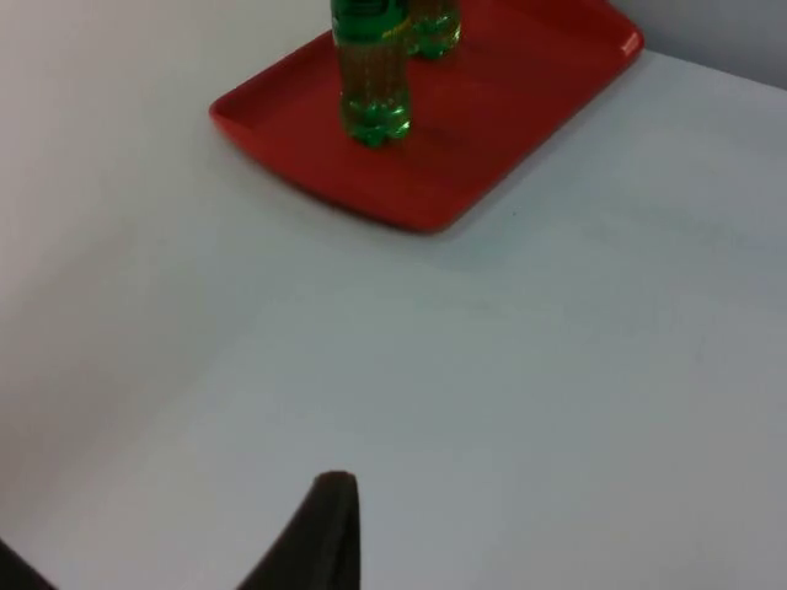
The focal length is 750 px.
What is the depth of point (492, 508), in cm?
42.0
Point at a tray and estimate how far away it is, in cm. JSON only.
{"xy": [531, 60], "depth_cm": 72.0}
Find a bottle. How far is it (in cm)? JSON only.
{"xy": [370, 27], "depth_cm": 55.8}
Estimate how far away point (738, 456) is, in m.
0.438
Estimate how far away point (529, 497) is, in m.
0.424
